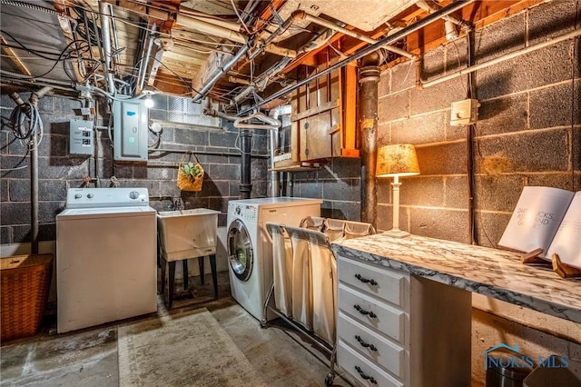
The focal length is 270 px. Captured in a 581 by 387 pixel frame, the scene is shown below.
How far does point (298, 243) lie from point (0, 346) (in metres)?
2.49

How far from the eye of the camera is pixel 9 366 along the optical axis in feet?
6.22

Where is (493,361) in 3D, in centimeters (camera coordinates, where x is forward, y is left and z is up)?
(145, -108, -89)

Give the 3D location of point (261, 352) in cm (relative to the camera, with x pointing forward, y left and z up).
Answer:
(206, 22, -121)

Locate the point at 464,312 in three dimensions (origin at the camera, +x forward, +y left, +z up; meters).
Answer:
(1.44, -0.92, -0.63)

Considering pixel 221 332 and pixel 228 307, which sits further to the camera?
pixel 228 307

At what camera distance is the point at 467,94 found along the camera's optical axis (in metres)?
1.69

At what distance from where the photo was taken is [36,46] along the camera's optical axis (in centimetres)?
205

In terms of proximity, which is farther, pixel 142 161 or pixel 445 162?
pixel 142 161

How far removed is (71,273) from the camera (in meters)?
2.33

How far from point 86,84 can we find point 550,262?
3.74 metres

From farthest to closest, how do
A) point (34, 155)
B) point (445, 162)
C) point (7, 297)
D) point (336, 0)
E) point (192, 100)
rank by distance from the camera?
point (192, 100), point (34, 155), point (7, 297), point (445, 162), point (336, 0)

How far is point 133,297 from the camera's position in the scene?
8.39 feet

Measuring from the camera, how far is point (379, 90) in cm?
229

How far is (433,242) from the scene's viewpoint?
1698 mm

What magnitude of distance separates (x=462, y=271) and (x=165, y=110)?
3579 millimetres

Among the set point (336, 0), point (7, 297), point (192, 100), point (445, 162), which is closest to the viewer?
point (336, 0)

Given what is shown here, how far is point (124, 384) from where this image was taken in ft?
5.64

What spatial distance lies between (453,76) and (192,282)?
11.3 feet

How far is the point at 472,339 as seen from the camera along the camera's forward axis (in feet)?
5.42

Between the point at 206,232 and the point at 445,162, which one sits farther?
the point at 206,232

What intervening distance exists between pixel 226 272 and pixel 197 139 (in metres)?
1.89

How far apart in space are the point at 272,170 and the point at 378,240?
74.6 inches
